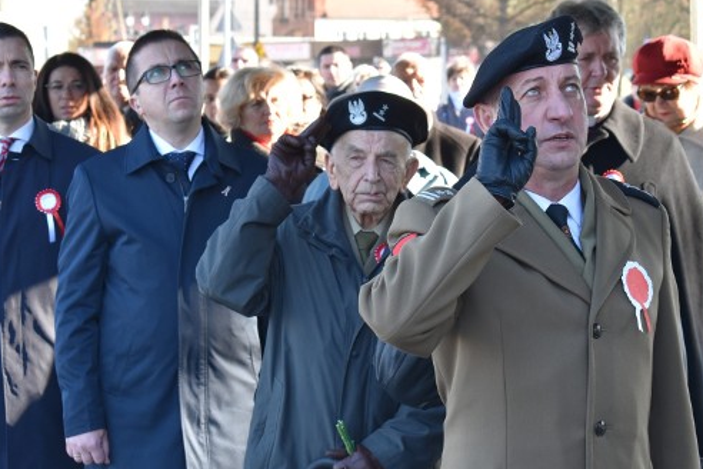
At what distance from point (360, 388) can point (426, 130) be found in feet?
2.58

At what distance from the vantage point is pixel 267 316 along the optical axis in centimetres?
418

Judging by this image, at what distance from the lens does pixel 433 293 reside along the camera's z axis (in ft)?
9.02

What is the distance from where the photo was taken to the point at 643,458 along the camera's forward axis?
9.89 feet

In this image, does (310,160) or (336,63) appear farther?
(336,63)

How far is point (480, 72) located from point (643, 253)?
49 cm

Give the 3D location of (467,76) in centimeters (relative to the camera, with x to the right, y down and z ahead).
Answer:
(111, -151, 1465)

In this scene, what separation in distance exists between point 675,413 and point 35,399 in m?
2.49

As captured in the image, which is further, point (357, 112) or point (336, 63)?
point (336, 63)

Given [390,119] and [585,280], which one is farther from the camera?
[390,119]

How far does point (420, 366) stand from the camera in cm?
330

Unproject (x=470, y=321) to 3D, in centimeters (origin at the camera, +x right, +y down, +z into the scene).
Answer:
(23, 16, 290)

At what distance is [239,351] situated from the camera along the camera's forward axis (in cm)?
459

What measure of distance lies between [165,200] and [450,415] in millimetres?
1824

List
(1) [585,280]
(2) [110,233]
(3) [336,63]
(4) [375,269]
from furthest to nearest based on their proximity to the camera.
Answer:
(3) [336,63]
(2) [110,233]
(4) [375,269]
(1) [585,280]

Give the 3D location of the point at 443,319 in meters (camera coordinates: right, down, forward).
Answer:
(0.17, 0.16, 2.80)

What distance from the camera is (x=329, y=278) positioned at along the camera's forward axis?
3.88m

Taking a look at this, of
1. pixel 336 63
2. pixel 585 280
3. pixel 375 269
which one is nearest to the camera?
pixel 585 280

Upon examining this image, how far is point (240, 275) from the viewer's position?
381cm

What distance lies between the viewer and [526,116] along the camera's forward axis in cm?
301

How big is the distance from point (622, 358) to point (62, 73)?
5.05 meters

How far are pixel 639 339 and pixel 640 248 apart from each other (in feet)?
0.68

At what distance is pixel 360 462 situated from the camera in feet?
11.9
